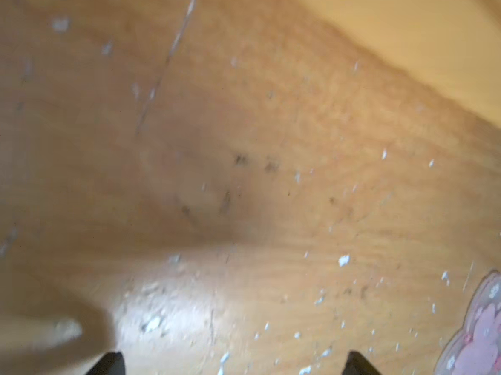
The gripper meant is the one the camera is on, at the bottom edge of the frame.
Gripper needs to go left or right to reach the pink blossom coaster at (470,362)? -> right
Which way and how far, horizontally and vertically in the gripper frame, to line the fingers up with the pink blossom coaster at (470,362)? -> right by 24.6 cm, then down by 17.0 cm
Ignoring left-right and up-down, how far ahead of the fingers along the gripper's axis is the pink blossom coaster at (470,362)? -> about 12.0 cm
